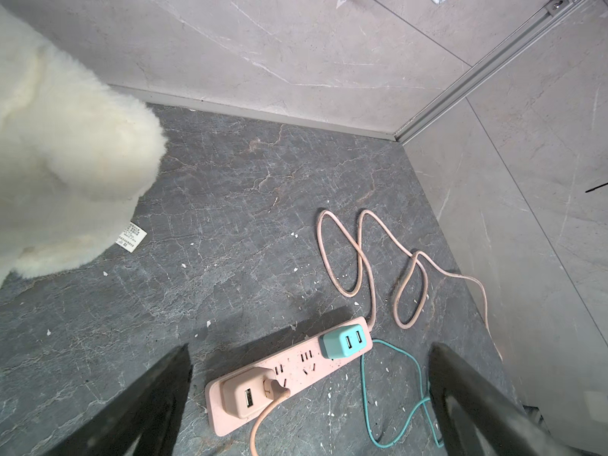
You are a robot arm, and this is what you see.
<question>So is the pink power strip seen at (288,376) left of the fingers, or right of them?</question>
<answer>Going by the photo, left.</answer>
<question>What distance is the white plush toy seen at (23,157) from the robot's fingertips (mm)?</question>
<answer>The fingertips are 153 millimetres from the white plush toy seen at (23,157).</answer>
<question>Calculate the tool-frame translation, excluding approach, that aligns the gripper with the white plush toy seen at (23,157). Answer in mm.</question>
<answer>The sideways and vertical offset from the gripper's axis to the white plush toy seen at (23,157) is 131 millimetres left and 58 millimetres up.</answer>
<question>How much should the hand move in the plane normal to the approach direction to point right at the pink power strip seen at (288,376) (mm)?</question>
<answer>In the end effector's frame, pointing the fingers straight at the pink power strip seen at (288,376) calls for a shift of 23 millimetres left and 191 millimetres down.</answer>
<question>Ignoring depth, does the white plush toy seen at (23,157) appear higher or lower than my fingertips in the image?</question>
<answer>In the image, the white plush toy seen at (23,157) appears higher than the fingertips.</answer>
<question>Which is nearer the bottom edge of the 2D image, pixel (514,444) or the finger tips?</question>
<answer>Pixel (514,444) is closer to the bottom edge than the finger tips.</answer>
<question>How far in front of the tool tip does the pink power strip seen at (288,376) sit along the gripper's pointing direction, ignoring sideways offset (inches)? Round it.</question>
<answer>5 inches.</answer>
